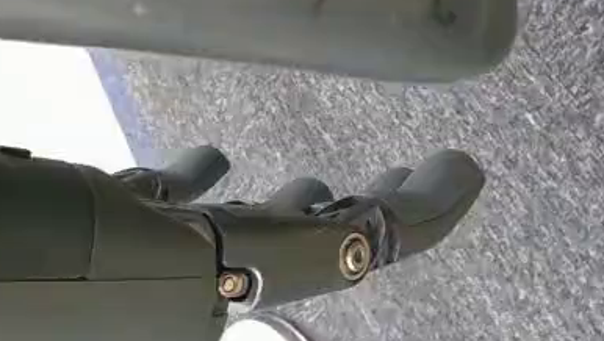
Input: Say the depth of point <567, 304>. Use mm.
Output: 625 mm.
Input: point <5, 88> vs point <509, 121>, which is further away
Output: Point <5, 88>.
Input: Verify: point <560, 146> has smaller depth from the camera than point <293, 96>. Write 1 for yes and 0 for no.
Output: 1
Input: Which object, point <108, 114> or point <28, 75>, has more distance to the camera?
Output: Point <28, 75>.
